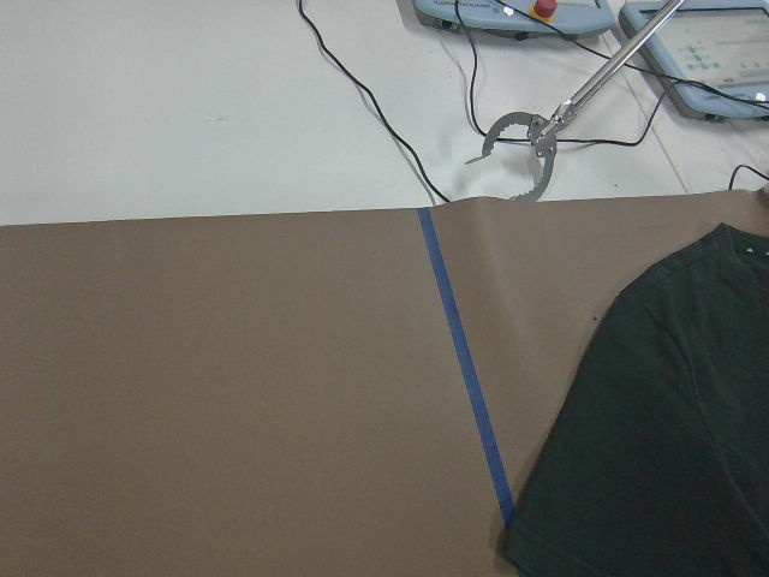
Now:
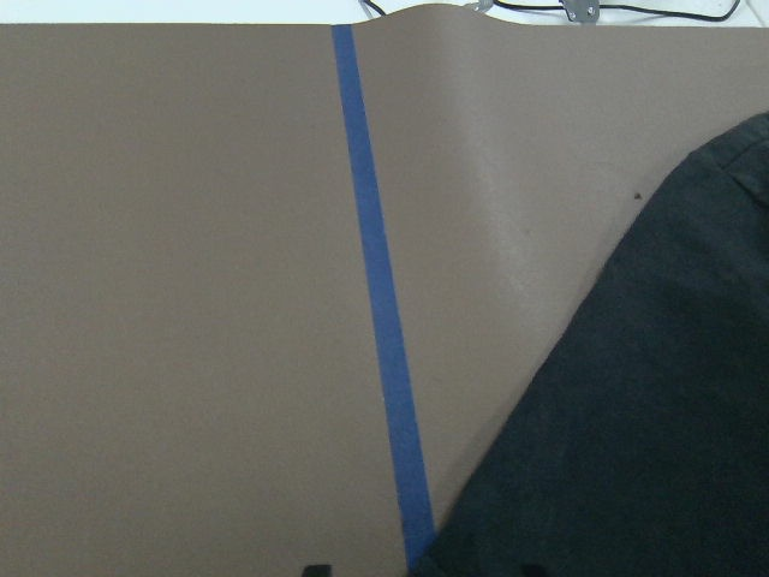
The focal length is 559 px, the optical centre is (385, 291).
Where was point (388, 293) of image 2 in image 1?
[475, 385]
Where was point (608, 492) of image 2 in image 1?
[590, 483]
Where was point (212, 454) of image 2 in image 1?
[407, 476]
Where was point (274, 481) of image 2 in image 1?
[439, 487]
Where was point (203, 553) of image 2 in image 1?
[414, 524]
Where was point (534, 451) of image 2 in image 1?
[555, 465]
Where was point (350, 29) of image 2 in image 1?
[428, 211]
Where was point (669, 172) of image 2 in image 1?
[610, 302]
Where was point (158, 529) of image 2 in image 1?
[391, 514]
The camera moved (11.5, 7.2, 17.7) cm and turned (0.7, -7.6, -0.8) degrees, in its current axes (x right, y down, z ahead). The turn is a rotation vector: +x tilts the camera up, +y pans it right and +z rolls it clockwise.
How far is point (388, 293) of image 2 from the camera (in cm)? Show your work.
Same point in image 1: (475, 385)
Lens distortion: small
Corrected for the turn = (475, 385) rotated by (-0.7, 7.6, 0.8) degrees = (552, 397)
Shift in x = 552 - 388 = 164 px
Pixels from centre = 552 - 385 = 167 px
Depth = (focal length × move right - pixels from centre × move ahead) / shift = (559 × 11.5 - 167 × 17.7) / 164 = (6428.5 - 2955.9) / 164 = 3472.6 / 164 = 21.2 cm
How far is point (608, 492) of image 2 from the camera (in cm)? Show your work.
Same point in image 1: (590, 483)
Lens distortion: small
Corrected for the turn = (590, 483) rotated by (-0.7, 7.6, 0.8) degrees = (677, 506)
Shift in x = 677 - 608 = 69 px
Pixels from centre = 677 - 385 = 292 px
Depth = (focal length × move right - pixels from centre × move ahead) / shift = (559 × 11.5 - 292 × 17.7) / 69 = (6428.5 - 5168.4) / 69 = 1260.1 / 69 = 18.3 cm
